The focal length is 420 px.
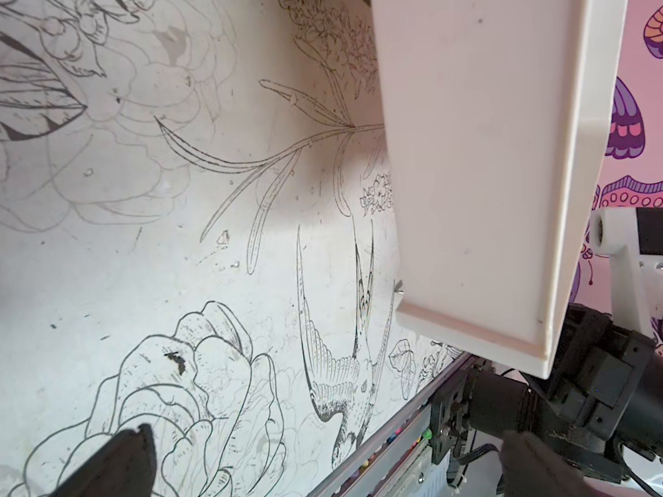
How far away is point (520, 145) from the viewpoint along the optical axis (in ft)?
0.374

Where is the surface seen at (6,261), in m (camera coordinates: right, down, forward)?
(-0.091, 0.003, 0.118)

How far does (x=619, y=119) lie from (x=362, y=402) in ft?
1.973

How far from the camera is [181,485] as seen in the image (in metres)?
0.182

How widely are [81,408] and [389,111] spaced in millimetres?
135

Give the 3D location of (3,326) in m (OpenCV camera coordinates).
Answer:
(-0.093, 0.020, 0.121)

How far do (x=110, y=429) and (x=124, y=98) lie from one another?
0.353 ft

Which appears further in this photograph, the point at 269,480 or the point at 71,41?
the point at 269,480

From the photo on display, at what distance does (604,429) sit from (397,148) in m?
0.239

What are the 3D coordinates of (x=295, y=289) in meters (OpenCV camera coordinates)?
(-0.019, 0.020, 0.224)

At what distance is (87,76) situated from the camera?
0.127m

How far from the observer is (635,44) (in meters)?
0.604

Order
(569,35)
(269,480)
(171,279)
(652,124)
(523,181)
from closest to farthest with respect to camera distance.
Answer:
1. (569,35)
2. (523,181)
3. (171,279)
4. (269,480)
5. (652,124)

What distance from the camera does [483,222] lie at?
0.436 ft

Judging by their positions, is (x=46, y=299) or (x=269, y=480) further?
(x=269, y=480)

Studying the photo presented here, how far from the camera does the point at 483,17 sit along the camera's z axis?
10.2cm

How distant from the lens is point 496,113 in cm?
11.3

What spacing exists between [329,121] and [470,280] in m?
0.120

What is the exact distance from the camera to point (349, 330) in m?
0.276

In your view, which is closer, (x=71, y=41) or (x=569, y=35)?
(x=569, y=35)

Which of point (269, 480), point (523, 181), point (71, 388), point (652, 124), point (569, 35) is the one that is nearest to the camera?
point (569, 35)

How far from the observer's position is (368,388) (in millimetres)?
308

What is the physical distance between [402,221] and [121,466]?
10.5cm
